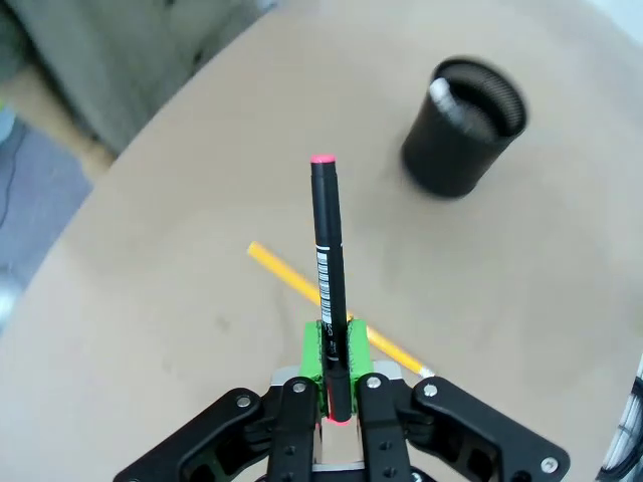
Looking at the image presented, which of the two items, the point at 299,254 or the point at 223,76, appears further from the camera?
the point at 223,76

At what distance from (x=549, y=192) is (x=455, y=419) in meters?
0.330

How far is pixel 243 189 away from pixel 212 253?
6.3 centimetres

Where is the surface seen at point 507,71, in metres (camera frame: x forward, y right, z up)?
(0.371, 0.229, 0.214)

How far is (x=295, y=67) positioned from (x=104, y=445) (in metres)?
0.410

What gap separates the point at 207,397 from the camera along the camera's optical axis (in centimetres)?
26.1

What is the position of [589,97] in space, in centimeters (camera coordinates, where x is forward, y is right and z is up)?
(37.4, 36.9, 20.4)

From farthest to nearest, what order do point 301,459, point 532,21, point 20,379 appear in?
point 532,21 → point 20,379 → point 301,459

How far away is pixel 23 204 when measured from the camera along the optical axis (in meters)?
1.239

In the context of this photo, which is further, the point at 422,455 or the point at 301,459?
the point at 422,455

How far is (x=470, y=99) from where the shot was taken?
10.91 inches

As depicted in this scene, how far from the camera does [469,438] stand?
81mm

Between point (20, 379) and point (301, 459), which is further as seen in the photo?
point (20, 379)

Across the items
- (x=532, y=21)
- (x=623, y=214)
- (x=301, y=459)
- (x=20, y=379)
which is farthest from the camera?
(x=532, y=21)

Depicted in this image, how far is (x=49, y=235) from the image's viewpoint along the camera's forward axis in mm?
1201

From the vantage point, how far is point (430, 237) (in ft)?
1.006

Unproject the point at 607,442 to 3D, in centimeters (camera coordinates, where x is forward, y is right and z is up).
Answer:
(25.0, 29.5, -20.3)

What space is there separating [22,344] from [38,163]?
153.8 centimetres

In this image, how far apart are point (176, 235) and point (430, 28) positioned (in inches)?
14.93

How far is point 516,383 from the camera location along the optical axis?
271mm

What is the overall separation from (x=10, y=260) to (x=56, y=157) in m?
0.511

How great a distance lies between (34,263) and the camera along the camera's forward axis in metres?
1.164

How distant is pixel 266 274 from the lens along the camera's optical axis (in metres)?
0.292
